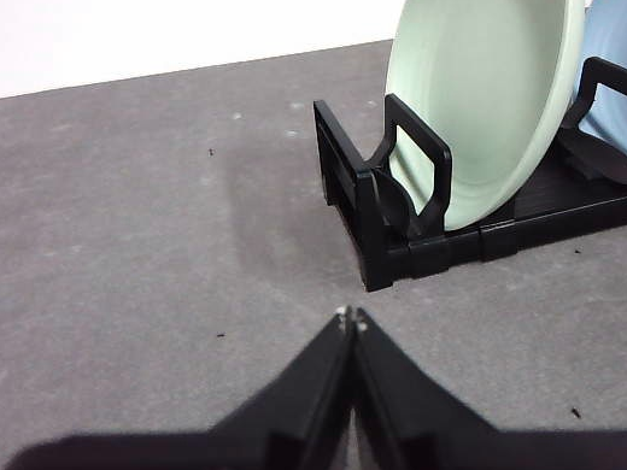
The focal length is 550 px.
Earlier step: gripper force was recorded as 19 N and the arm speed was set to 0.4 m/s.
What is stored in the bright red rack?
The rack is black, and it holds plates.
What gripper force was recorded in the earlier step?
19 N.
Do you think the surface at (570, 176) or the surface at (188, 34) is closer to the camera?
The surface at (570, 176).
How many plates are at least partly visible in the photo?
Two plates.
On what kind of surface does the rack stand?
The rack stands on a flat, dark grey surface.
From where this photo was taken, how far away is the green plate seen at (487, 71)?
32.9 centimetres.
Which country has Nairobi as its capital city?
Nairobi is the capital city of Kenya.
